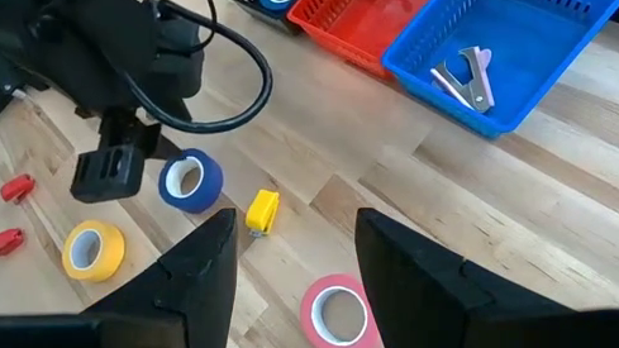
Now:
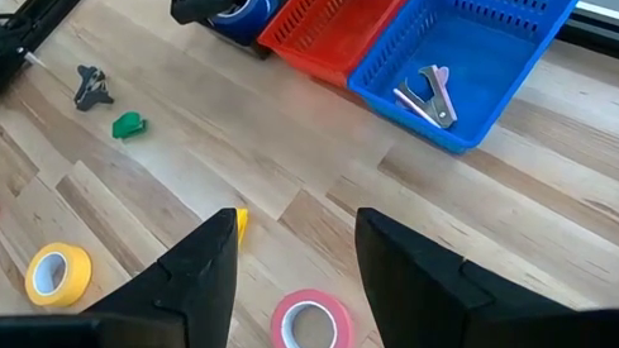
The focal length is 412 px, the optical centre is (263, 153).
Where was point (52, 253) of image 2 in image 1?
[87, 230]
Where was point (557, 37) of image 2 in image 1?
[612, 19]
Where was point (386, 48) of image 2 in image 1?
[426, 31]
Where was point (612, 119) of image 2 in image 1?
out of view
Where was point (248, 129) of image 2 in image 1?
[280, 113]
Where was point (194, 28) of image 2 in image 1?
[227, 4]
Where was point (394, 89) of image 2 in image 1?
[431, 69]
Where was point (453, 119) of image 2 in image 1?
[491, 104]
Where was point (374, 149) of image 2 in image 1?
[409, 135]
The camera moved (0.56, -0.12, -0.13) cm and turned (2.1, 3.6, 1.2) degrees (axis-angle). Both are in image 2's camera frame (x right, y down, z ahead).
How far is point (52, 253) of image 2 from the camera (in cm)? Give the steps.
Same point in image 1: (87, 230)
Lens distortion: small
With the camera's turn undone = (87, 230) rotated by (-2.1, -3.6, -1.2) degrees = (56, 252)
Shift in x = 56 − 52 = 4 px, too small to triangulate
Depth by eye ≈ 41.8 cm
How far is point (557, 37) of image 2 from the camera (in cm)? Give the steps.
Same point in image 1: (612, 19)
Lens distortion: small
With the camera's turn undone = (612, 19) rotated by (-2.1, -3.6, -1.2) degrees = (564, 35)
Shift in x = 564 − 557 = 7 px, too small to triangulate
Depth by eye ≈ 35.5 cm
